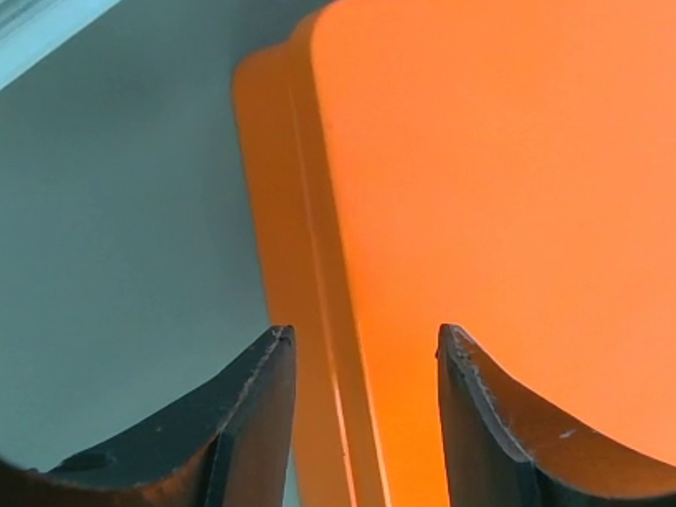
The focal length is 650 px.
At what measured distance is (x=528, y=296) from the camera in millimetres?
216

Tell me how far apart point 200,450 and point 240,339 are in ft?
0.543

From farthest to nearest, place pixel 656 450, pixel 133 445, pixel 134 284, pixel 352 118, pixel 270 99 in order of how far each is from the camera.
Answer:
pixel 656 450, pixel 134 284, pixel 270 99, pixel 352 118, pixel 133 445

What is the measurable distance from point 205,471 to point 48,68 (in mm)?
170

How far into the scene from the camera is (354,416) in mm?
199

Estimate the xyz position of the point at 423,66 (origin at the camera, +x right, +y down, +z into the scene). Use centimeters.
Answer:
(2.5, -5.4, 18.8)

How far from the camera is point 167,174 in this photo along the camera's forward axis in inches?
8.78

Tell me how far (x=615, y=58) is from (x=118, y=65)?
17.0cm

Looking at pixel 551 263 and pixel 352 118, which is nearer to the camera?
pixel 352 118

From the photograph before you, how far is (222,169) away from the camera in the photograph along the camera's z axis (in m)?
0.232

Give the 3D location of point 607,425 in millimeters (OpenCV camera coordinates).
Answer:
(102, 65, 238)

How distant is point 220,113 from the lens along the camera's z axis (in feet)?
0.752

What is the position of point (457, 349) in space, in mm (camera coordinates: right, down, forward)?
(24, 19, 127)

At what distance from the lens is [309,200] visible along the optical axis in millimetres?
192

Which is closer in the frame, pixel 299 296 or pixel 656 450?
pixel 299 296

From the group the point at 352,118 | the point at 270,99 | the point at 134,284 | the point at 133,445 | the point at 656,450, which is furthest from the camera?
the point at 656,450

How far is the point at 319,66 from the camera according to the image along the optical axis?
0.174 meters

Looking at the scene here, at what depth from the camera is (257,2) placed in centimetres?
23.0

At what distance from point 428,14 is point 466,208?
2.33 inches

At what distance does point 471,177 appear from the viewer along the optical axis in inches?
7.83

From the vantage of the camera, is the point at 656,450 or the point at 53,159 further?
the point at 656,450

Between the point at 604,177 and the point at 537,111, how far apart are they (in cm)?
4.0

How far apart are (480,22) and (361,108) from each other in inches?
2.03
